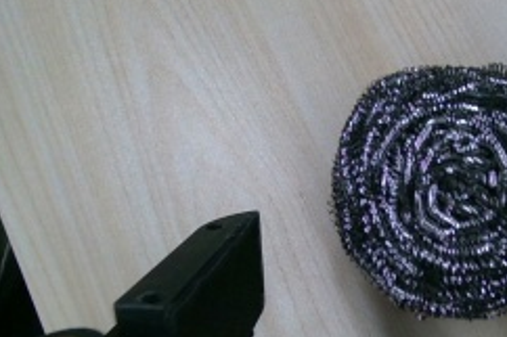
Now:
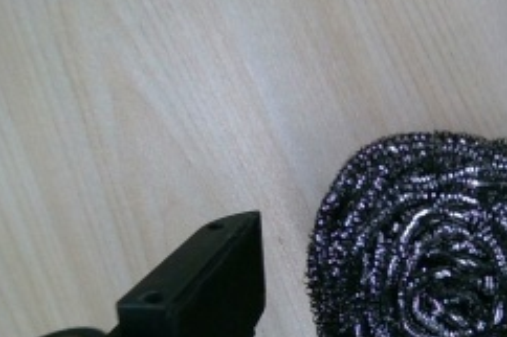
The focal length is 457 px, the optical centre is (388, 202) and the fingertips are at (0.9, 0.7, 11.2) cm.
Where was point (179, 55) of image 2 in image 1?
[209, 37]
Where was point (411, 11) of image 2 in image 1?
out of view
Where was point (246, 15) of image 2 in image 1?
[268, 2]
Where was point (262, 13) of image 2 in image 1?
[283, 0]
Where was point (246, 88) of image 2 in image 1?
[268, 62]
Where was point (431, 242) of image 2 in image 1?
[442, 146]
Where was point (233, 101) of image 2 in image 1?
[257, 74]
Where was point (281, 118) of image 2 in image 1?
[300, 87]
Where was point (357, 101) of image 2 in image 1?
[368, 69]
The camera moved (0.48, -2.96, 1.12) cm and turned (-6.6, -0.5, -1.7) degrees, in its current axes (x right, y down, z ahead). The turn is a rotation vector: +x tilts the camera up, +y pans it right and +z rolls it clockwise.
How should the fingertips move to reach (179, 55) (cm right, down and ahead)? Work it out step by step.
Same point in image 1: (209, 37)
Lens distortion: small
Without the rotation = (209, 37) rotated by (6.6, 0.5, 1.7) degrees = (211, -30)
Disparity in y = -30 − 55 = -85 px
Pixels from centre = -30 − 202 = -232 px
Depth = (focal length × move down − pixels from centre × move ahead) ÷ disparity = (457 × (-2.96) − (-232) × 1.12) ÷ (-85) = (-1352.72 − (-259.84)) ÷ (-85) = -1092.88 ÷ (-85) = 12.9 cm
Right of the camera = (x − centre x) × depth ÷ focal length = (179 − 388) × 12.9 ÷ 457 = -5.9 cm
Down from the camera = (y − centre y) × depth ÷ focal length = (55 − 202) × 12.9 ÷ 457 = -4.1 cm
Offset = (right, down, depth) − fingertips = (-5.9, -4.1, 12.9) − (0.9, 0.7, 11.2) = (-6.8, -4.8, 1.7) cm
Would the fingertips close on that exact spot? no
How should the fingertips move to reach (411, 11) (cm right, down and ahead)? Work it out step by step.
Same point in image 1: out of view, so can't triangulate
Estimated depth ≈ 12.1 cm
Right of the camera = (x − centre x) × depth ÷ focal length = (411 − 388) × 12.1 ÷ 457 = 0.6 cm
Down from the camera = (y − centre y) × depth ÷ focal length = (11 − 202) × 12.1 ÷ 457 = -5.1 cm
Offset = (right, down, depth) − fingertips = (0.6, -5.1, 12.1) − (0.9, 0.7, 11.2) = (-0.3, -5.8, 0.9) cm
Would the fingertips close on that exact spot? no
